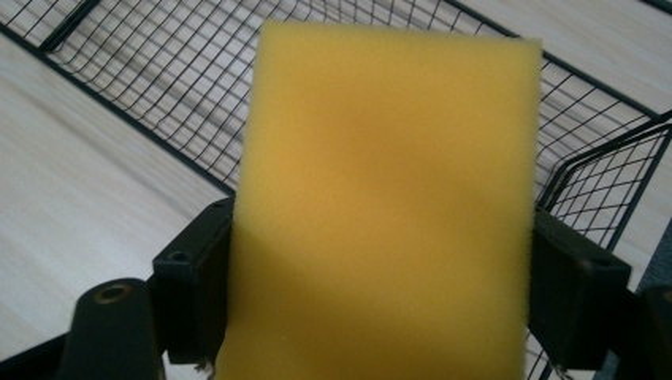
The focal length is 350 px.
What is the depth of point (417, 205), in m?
0.07
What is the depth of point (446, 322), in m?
0.07
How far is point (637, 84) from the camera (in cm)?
24.3
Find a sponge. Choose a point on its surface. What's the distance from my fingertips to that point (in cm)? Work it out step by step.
Where the fingertips would meet: at (362, 209), depth ~ 11.2 cm
Sponge: at (389, 208), depth ~ 6.8 cm
Forward = object depth - fingertip depth = 6.8 - 11.2 = -4.4 cm
Right of the fingertips ~ 0.2 cm
Down from the fingertips ~ -0.3 cm
Straight-line distance = sqrt(forward**2 + right**2 + down**2) = sqrt((-4.4)**2 + 0.2**2 + (-0.3)**2) = 4.4 cm
